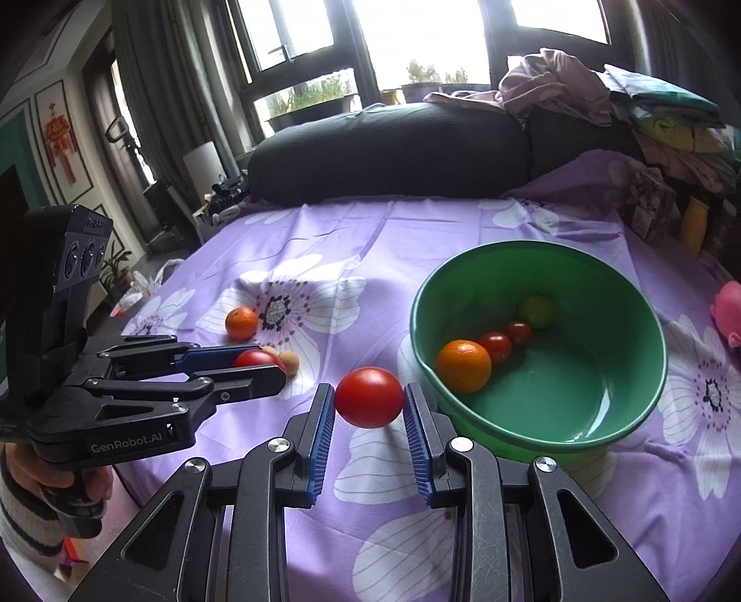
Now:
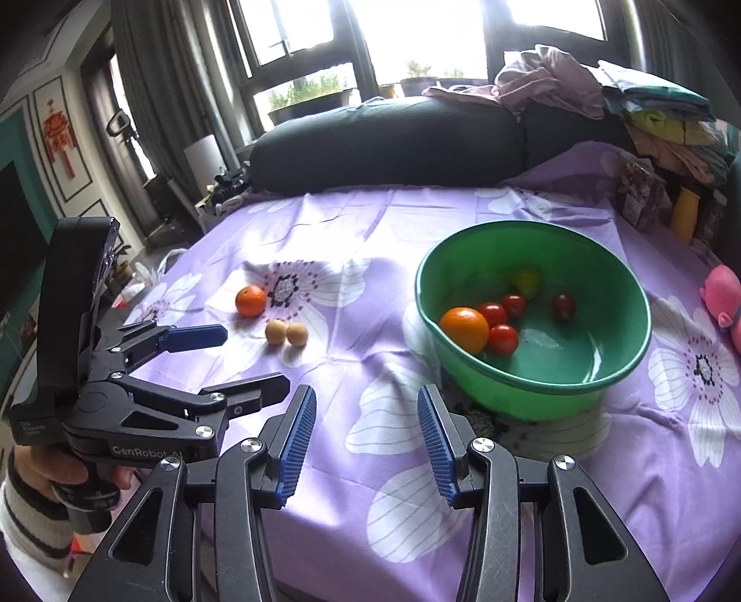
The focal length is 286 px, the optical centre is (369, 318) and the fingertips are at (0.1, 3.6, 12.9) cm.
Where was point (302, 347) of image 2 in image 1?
[292, 377]
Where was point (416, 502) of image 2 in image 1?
[405, 551]
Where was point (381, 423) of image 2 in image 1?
[371, 471]
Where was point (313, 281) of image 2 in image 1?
[305, 304]
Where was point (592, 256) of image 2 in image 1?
[604, 281]
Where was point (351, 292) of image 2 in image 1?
[345, 318]
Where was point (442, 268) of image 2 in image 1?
[442, 295]
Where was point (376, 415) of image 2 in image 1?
[366, 461]
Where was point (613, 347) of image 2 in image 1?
[624, 384]
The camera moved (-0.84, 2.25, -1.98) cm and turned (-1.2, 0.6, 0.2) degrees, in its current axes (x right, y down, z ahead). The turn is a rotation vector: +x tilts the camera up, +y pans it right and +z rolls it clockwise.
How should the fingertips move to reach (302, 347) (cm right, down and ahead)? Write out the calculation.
Match in image 1: (292, 377)
Lens distortion: too large to triangulate
Estimated depth ≈ 29.8 cm
Right of the camera ≈ -7.2 cm
Down from the camera ≈ 3.1 cm
Offset = (right, down, depth) - fingertips = (-7.2, 3.1, 29.8) - (0.1, 3.6, 12.9) = (-7.3, -0.5, 16.9) cm
Between the fingers? no
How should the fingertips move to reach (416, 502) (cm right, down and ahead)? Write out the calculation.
Match in image 1: (405, 551)
Lens distortion: too large to triangulate
Estimated depth ≈ 15.6 cm
Right of the camera ≈ 3.1 cm
Down from the camera ≈ 12.0 cm
Offset = (right, down, depth) - fingertips = (3.1, 12.0, 15.6) - (0.1, 3.6, 12.9) = (3.0, 8.4, 2.7) cm
Between the fingers? no
